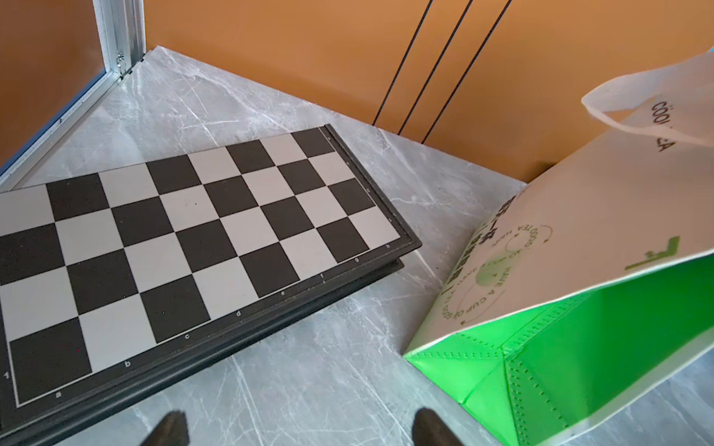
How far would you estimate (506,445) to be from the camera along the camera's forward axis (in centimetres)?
29.2

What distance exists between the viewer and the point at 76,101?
0.375 m

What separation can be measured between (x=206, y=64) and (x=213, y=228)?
0.270 m

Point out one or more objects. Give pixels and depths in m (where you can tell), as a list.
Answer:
- chessboard (177, 252): 0.244 m
- green-and-white bag (582, 298)

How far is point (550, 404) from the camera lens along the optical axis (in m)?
0.260

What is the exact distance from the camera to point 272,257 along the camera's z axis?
271 mm

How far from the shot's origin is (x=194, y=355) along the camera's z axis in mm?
212

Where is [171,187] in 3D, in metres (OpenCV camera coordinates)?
(-0.150, -0.027, 0.273)

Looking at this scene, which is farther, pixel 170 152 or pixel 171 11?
pixel 171 11

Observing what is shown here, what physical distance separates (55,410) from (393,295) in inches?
10.13

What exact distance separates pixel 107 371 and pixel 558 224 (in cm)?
29.8

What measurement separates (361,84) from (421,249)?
0.216 meters

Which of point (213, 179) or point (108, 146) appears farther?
point (108, 146)

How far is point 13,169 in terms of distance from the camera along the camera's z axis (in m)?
0.297

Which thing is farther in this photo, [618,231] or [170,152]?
[170,152]

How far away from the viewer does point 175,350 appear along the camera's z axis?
0.685ft

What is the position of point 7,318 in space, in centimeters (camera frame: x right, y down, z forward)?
(-20.2, 5.2, 18.1)

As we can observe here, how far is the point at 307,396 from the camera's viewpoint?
261 mm
